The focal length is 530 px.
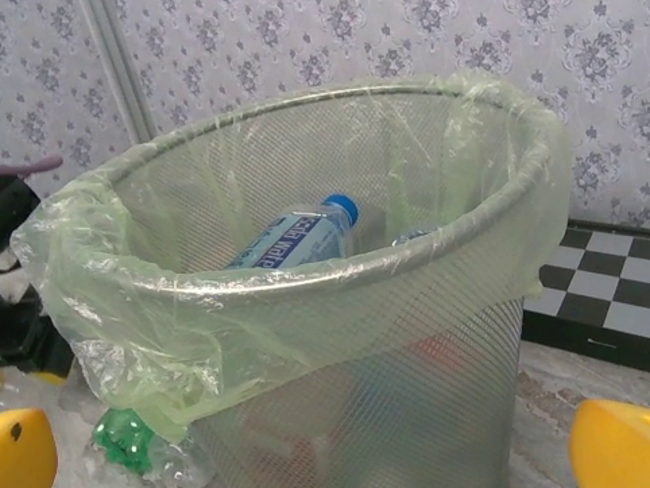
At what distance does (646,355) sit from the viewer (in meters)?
0.47

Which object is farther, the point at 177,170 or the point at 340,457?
the point at 177,170

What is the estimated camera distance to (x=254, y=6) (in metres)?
0.71

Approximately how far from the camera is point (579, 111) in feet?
1.90

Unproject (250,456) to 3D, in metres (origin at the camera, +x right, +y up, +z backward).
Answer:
(-0.039, -0.111, -0.276)

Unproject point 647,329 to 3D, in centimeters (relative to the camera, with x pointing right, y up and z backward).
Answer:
(28.1, -7.4, -46.7)

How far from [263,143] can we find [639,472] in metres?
0.37

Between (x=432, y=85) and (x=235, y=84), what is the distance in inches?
19.75

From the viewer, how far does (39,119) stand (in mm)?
788

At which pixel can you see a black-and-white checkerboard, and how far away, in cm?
[615,291], 51.3 cm

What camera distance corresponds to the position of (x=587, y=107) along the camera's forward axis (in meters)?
0.57

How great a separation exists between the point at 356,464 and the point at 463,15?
0.51 metres

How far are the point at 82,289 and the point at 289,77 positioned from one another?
1.893ft

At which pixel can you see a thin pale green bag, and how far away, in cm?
(144, 313), 21.4 cm

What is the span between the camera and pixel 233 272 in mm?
199

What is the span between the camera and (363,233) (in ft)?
1.49

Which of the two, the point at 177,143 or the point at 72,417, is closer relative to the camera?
the point at 177,143

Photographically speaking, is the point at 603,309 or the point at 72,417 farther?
the point at 72,417

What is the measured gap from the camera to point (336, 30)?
0.67 m
